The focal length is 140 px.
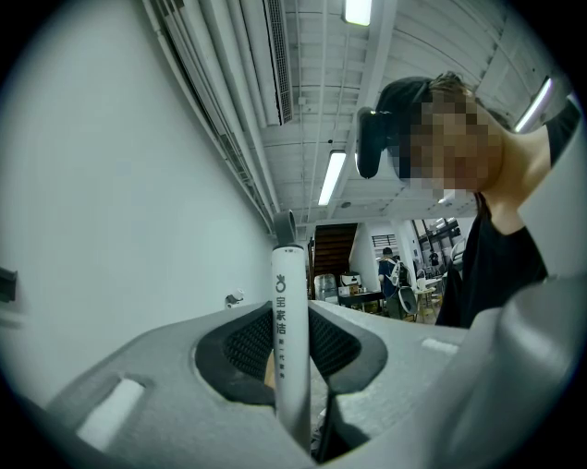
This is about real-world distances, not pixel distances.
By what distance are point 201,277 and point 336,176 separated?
2014 mm

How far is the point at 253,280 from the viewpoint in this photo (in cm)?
239.9

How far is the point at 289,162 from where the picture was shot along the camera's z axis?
6.610 ft

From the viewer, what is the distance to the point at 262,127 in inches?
47.00

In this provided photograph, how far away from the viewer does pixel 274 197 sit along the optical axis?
2255mm

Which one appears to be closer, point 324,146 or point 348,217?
point 324,146

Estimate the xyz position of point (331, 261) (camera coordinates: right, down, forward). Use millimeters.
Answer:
(1299, 938, 4667)

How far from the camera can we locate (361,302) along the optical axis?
253.1cm

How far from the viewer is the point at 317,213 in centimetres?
368.9

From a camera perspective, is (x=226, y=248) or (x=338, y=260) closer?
(x=226, y=248)

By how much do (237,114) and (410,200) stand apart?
170.05 inches

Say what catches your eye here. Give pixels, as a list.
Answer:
- handle [287, 318]

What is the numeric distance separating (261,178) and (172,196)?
54.58 inches

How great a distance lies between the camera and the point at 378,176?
2.38 m

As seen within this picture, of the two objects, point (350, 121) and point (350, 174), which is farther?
point (350, 174)

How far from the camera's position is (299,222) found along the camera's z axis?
3684mm

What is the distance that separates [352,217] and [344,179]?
1.85 m

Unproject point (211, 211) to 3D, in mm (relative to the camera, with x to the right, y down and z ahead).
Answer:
(-841, -231, 1297)
